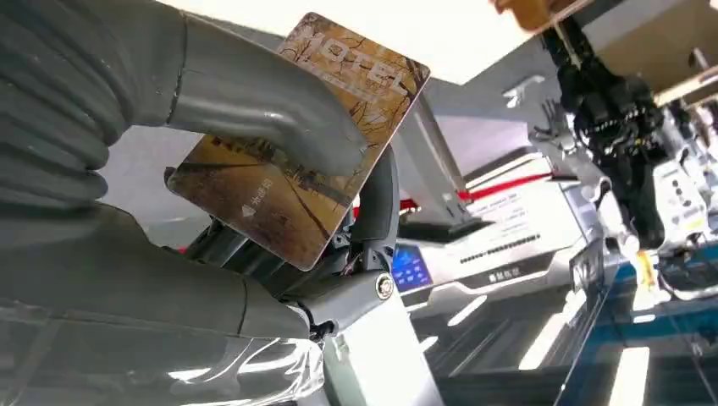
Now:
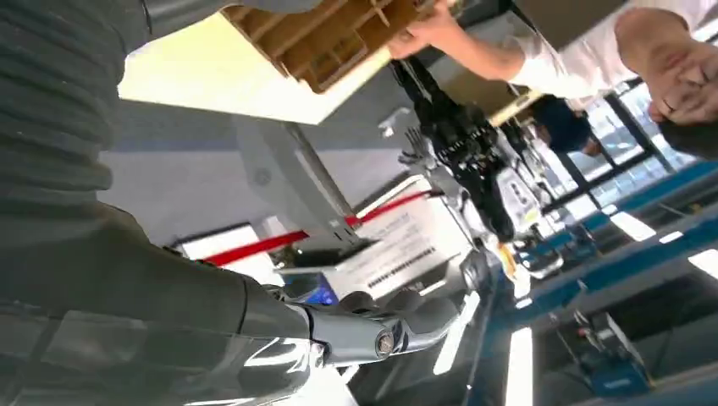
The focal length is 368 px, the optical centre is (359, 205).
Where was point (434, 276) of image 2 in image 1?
[535, 265]
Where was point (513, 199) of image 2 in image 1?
[671, 199]
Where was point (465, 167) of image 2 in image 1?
[610, 152]
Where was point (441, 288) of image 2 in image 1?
[541, 278]
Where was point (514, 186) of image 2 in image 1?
[676, 183]
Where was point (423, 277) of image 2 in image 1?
[522, 264]
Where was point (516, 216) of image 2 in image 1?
[671, 220]
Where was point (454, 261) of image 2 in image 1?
[562, 253]
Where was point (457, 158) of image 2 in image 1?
[604, 140]
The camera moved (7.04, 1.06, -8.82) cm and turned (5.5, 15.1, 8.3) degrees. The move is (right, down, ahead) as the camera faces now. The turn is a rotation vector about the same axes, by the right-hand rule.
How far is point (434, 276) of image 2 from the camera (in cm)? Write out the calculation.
Same point in image 1: (535, 265)
Lens distortion: small
Corrected for the turn = (535, 265) rotated by (-5.5, -15.1, -8.3) degrees = (438, 277)
Parallax in x = 438 - 434 = 4 px, too small to triangulate
Depth by eye ≈ 796.0 cm
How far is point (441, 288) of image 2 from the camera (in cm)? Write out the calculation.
Same point in image 1: (541, 278)
Lens distortion: small
Corrected for the turn = (541, 278) rotated by (-5.5, -15.1, -8.3) degrees = (445, 288)
Parallax in x = 445 - 441 = 4 px, too small to triangulate
Depth by eye ≈ 793.1 cm
